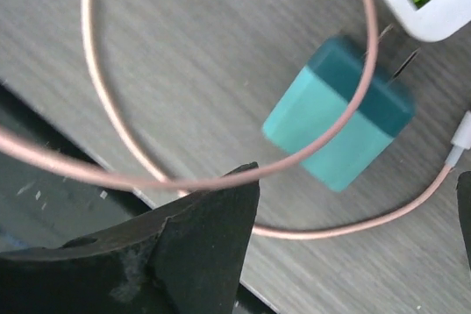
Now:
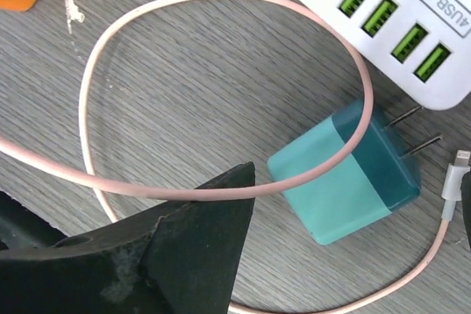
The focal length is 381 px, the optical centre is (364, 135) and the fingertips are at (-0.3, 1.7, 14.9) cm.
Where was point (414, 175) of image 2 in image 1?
[406, 98]
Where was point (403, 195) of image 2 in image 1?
[398, 119]
